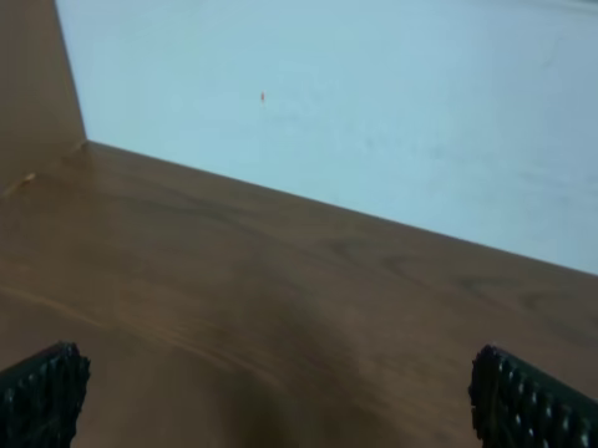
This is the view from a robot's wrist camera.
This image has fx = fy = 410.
pixel column 391, row 253 range from camera	63.5 cm
distance camera to pixel column 582, row 245	63.9 cm
pixel column 317, row 357 distance to camera	47.9 cm
camera proximity pixel column 75, row 61 vs pixel column 591, row 339	Pixel column 591, row 339
